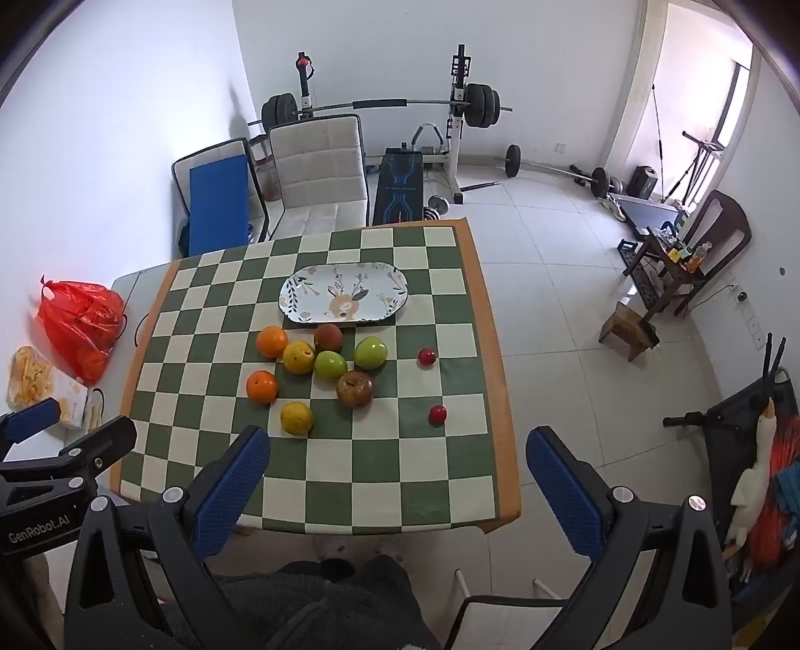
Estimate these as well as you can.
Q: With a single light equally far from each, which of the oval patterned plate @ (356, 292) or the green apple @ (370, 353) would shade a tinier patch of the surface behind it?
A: The green apple
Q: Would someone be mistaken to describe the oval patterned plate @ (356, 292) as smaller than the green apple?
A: Yes
